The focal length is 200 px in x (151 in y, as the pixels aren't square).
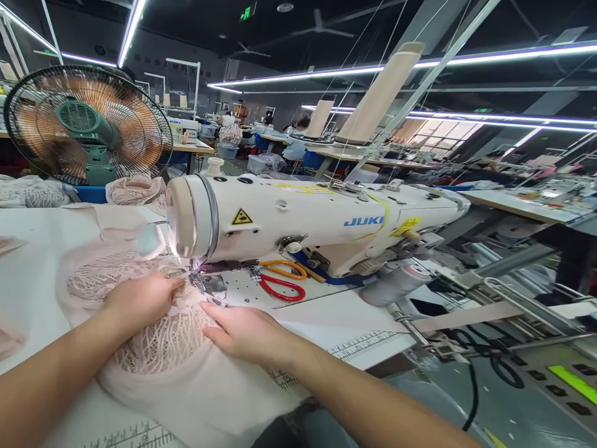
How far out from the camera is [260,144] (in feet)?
12.206

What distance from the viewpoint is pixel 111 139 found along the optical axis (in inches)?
18.15

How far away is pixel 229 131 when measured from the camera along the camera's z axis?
3.713 meters

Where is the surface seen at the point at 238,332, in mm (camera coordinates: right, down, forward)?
(-63, 159, 207)

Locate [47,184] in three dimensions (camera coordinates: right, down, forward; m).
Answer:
(-0.668, -0.151, 0.331)

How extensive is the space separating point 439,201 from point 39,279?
2.120ft

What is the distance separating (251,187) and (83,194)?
25.38 inches

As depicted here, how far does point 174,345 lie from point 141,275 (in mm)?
134

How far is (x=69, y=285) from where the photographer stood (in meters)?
0.182

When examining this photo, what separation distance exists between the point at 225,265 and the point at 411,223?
10.95 inches

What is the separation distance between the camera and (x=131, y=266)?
246 mm

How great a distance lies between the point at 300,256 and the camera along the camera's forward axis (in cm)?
46.3

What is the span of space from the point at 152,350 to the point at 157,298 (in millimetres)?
74

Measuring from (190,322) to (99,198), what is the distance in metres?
0.609

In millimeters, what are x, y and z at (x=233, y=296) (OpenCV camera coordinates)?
(-104, 162, 313)

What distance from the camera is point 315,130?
20.57 inches

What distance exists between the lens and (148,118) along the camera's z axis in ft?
1.914

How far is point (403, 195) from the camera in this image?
1.252 ft
